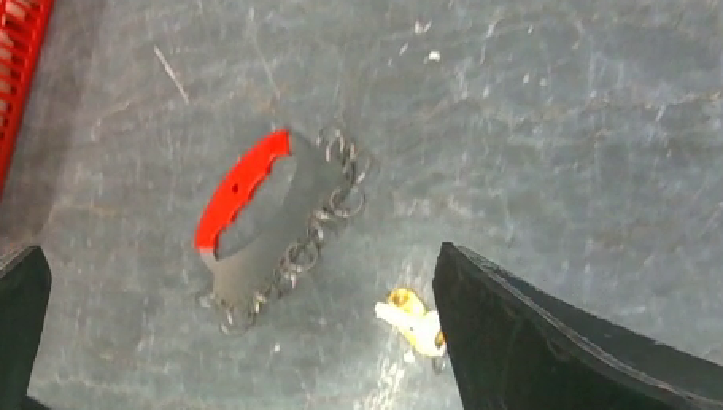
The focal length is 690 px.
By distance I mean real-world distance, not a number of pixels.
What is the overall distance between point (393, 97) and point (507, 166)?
9.3 cm

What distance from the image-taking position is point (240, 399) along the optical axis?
50.1 cm

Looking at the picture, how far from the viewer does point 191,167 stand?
1.801ft

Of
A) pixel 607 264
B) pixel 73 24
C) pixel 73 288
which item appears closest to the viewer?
pixel 607 264

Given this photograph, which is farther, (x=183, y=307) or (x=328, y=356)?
(x=183, y=307)

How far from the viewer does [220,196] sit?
531 millimetres

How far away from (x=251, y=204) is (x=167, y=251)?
88 mm

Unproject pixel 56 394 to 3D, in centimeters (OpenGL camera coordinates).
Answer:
(-26.8, -16.8, -57.2)

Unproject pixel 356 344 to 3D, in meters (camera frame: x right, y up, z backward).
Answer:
(-0.005, -0.094, -0.473)

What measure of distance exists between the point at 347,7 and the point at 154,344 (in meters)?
0.305

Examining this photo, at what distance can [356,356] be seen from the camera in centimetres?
47.1

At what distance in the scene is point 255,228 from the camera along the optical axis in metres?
0.517

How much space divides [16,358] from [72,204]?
516 millimetres

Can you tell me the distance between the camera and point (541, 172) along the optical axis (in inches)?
17.45

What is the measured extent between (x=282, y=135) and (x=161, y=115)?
12.5 cm

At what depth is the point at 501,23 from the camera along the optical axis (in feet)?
1.530

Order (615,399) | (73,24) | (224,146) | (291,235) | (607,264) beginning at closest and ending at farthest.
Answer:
(615,399), (607,264), (291,235), (224,146), (73,24)

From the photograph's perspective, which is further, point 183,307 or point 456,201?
point 183,307

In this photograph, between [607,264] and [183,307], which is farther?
[183,307]

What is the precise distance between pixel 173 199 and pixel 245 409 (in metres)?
0.177

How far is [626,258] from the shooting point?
419 mm

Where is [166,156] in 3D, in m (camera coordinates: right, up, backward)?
(-0.165, 0.041, -0.561)

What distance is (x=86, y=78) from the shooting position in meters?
0.613
